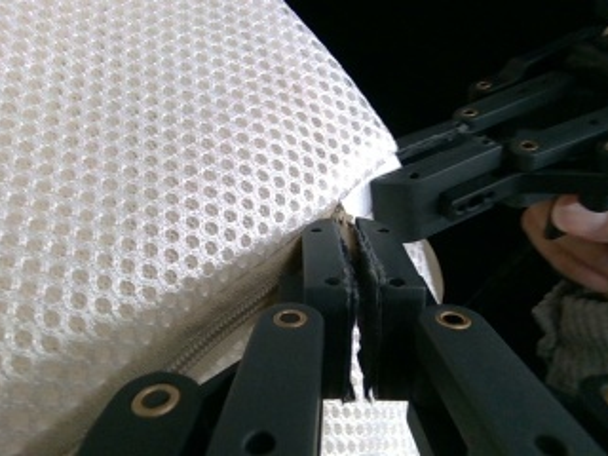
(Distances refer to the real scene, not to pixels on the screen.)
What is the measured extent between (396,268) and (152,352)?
52mm

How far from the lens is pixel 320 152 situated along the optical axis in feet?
0.461

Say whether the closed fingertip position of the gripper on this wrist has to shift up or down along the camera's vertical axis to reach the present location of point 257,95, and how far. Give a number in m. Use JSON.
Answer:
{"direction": "up", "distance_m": 0.052}

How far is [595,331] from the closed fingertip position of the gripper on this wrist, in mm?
162

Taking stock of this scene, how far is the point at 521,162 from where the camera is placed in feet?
0.466

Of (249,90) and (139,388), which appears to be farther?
(249,90)

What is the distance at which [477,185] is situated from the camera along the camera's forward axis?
0.145 meters

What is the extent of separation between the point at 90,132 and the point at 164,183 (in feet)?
0.065

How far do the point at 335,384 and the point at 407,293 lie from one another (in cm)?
2.4

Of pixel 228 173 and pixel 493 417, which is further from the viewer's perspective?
pixel 228 173

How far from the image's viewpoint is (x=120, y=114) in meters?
0.095

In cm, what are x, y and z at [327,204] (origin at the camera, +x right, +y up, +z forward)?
(0.8, 0.8, 13.3)

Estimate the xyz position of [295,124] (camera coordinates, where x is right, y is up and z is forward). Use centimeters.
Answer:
(-0.3, 3.5, 14.0)

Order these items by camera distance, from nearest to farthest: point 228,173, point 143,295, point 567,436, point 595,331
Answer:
point 567,436 → point 143,295 → point 228,173 → point 595,331

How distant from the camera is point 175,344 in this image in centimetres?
8.8

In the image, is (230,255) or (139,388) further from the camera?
(230,255)

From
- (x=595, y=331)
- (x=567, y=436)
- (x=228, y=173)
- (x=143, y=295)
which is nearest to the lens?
(x=567, y=436)

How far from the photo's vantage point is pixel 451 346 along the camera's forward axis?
0.061 m

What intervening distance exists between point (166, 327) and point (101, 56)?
65 millimetres

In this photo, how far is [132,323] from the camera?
82mm

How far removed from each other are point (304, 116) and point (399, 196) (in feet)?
0.141

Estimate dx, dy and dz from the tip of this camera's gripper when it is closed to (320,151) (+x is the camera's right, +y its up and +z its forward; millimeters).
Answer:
(-6, 34, 27)

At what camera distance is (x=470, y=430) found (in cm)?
5.0

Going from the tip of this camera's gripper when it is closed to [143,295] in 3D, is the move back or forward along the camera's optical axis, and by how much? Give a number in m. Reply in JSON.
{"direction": "back", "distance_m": 0.029}

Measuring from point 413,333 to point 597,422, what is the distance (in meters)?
0.030

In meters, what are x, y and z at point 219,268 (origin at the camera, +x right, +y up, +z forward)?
(-0.020, -0.010, 0.098)

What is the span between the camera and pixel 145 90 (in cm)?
10.0
